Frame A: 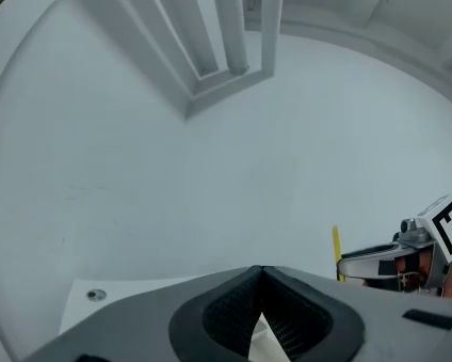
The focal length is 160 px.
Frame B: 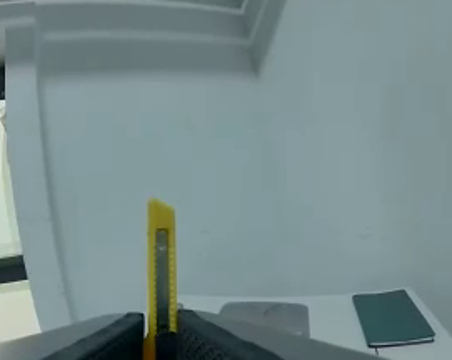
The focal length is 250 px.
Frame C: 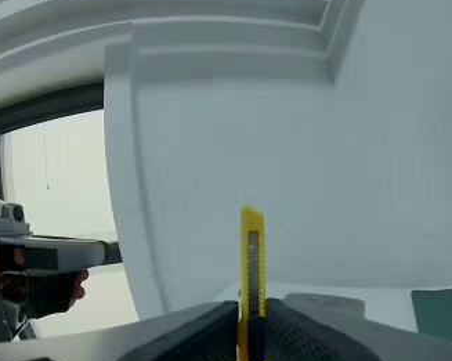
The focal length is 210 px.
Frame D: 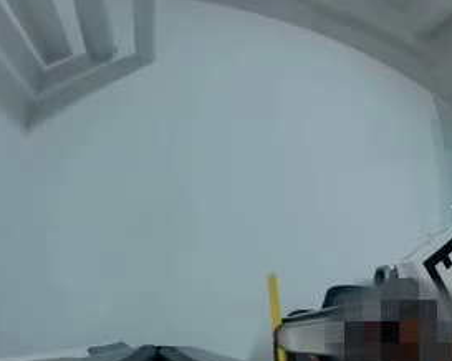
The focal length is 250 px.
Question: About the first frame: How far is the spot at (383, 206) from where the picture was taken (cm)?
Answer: around 69.3 centimeters

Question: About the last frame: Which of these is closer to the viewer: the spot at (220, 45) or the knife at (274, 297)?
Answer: the knife at (274, 297)

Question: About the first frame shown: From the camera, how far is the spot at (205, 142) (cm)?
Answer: around 101.3 centimeters

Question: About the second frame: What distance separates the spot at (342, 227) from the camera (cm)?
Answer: around 88.9 centimeters

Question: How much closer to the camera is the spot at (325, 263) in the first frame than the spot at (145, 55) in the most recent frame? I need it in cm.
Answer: 36.0 centimeters

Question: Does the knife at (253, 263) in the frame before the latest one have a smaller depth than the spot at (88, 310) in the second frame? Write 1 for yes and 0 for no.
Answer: 1

